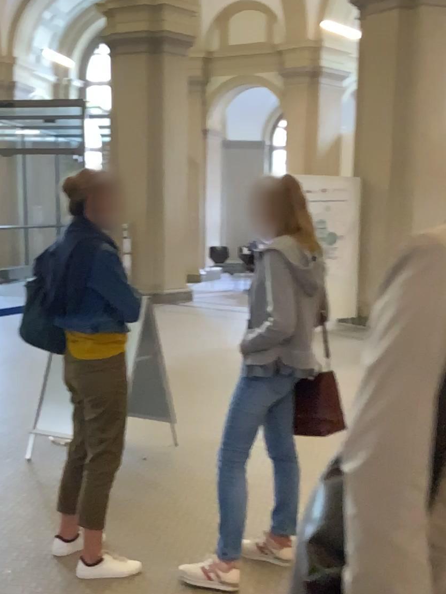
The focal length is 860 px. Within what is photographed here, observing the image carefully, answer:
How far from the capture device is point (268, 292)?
331cm

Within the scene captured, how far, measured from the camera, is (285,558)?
3.63m

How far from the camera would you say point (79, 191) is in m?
3.38

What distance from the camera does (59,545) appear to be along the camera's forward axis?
12.2 ft

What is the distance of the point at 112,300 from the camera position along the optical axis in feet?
11.1

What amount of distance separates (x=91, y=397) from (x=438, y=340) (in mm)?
2422

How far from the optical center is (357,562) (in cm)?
118

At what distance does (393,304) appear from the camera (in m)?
1.27

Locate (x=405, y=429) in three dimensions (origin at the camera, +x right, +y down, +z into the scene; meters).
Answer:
(0.25, 0.18, 1.17)

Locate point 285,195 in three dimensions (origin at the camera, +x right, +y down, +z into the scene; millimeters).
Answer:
(239, -390, 3379)

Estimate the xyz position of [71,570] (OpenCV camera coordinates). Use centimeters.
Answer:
(-63, 113, 349)

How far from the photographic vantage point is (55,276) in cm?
338

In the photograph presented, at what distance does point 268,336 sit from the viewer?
11.0ft
